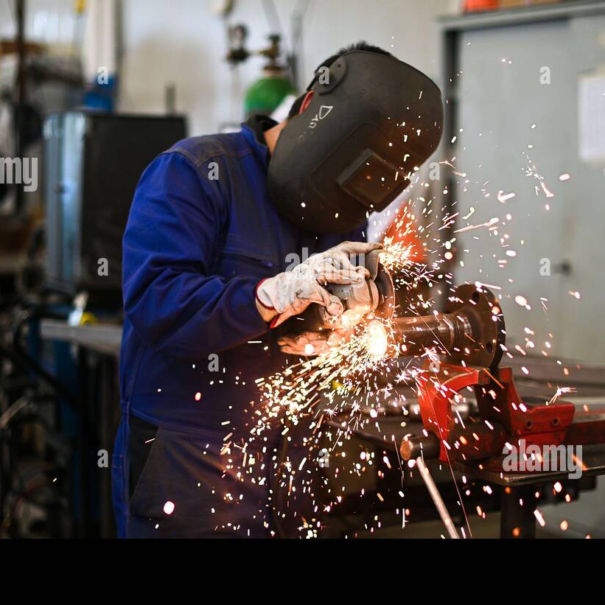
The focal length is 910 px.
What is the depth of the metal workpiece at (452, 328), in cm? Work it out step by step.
Endpoints: (391, 328), (505, 328)
True size ≈ 20.8 cm
Apparent size = 505 - 391 = 114 px
Distance = focal length * true size / apparent size = 910 * 20.8 / 114 = 166.0 cm
